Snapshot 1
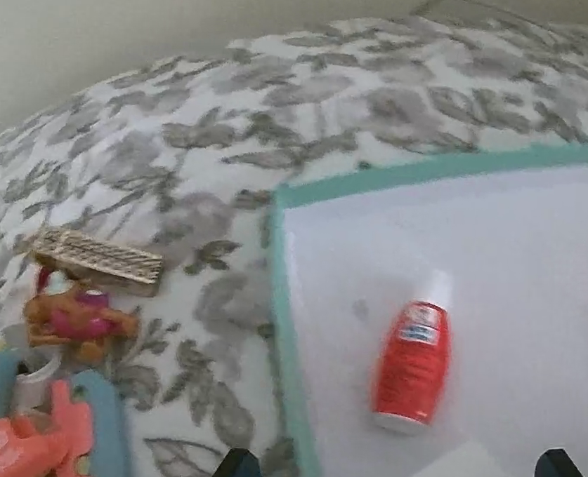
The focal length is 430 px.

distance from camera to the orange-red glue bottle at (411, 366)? I'd estimate 16 centimetres.
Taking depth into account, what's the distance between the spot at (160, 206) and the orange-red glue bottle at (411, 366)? 20 centimetres
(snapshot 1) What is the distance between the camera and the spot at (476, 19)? I'd estimate 41 centimetres.
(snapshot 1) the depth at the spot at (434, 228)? 22 centimetres, roughly.
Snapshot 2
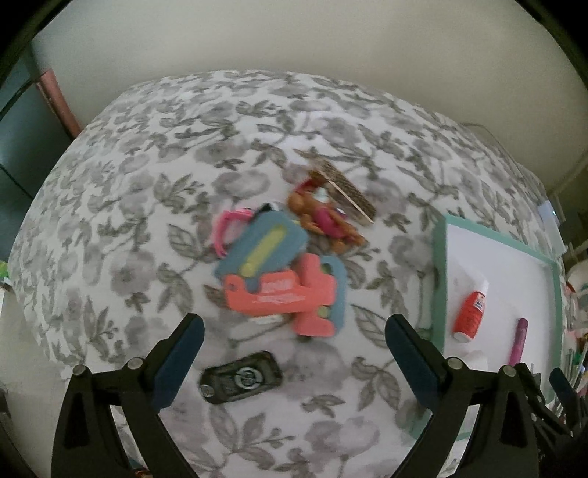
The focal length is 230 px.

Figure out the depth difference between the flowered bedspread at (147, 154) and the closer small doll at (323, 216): By about 9 centimetres.
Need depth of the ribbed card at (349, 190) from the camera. Close to 21 centimetres.
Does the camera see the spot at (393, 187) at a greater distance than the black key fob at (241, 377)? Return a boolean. True
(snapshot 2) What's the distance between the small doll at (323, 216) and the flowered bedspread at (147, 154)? Best guess: 30 centimetres.
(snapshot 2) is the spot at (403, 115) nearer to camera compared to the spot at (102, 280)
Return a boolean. False
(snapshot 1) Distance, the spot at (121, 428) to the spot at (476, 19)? Somewhere around 49 centimetres.
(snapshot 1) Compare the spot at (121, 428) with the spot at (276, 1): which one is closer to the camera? Pretty sure it's the spot at (121, 428).
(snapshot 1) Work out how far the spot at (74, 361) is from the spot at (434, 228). Looks like 22 centimetres.
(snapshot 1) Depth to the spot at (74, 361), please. That's 23 centimetres.
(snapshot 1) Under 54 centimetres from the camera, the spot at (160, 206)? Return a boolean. True
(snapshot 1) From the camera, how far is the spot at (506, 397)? Looks like 16 centimetres.
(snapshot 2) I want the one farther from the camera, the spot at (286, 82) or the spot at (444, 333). My answer is the spot at (286, 82).
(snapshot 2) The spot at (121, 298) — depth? 20 centimetres from the camera.
